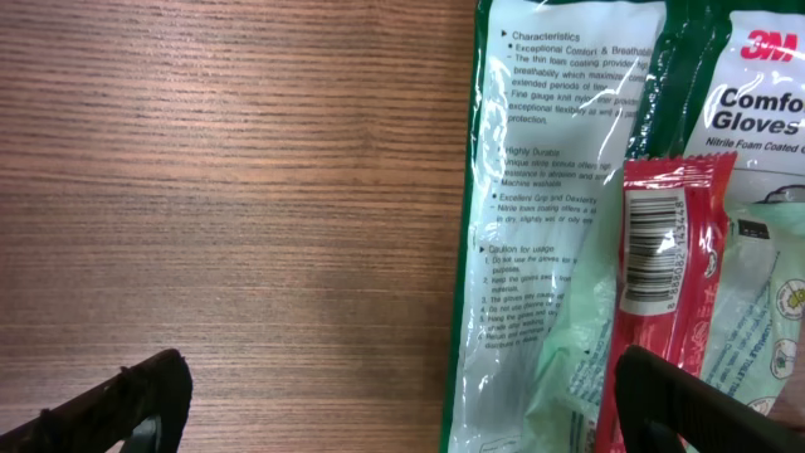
**Question:** Quick one: lateral offset from the jaws to the red pack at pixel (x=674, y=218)? In millimetres, please. Roughly is fine. Digits only. Positive means left.
**Answer:** -67

**Question:** The distance from the gripper fingertips to the package at pixel (x=562, y=50) is what? In millimetres, please. Roughly is fine. Digits only.
**Answer:** 104

**Question:** Operator here: in the gripper camera, should I jog up or down to aim at the red pack?
**Answer:** up

**Question:** How far forward of the tool tip is the red pack, along the tool axis? In millimetres, please. Roughly is fine. Digits only.
**Answer:** 19

